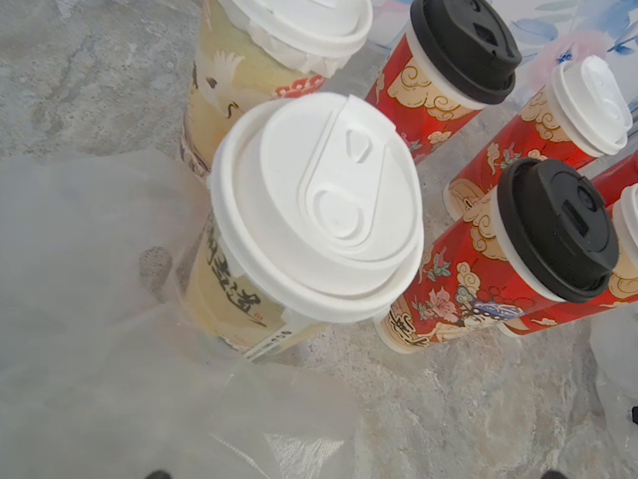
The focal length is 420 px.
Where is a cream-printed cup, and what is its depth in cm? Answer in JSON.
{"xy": [285, 22], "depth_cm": 19.4}
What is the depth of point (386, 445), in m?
0.322
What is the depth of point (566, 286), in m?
0.227
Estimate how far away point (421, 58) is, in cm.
27.6
